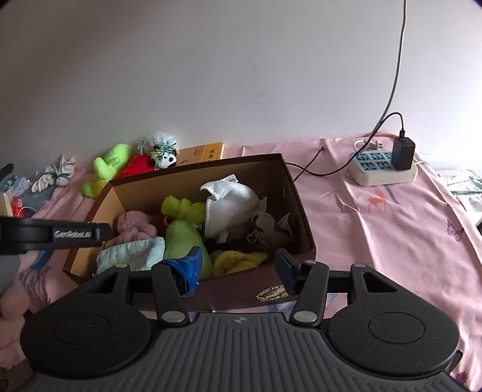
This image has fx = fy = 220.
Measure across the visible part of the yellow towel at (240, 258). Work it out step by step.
Real size ≈ 7.2 cm
Edge pixels: (213, 265), (266, 253)
Size in pixels = √((266 - 213)² + (265 - 253)²) = 54 px
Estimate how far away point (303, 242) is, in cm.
24.4
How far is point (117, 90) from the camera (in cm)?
51.2
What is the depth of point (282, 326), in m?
0.052
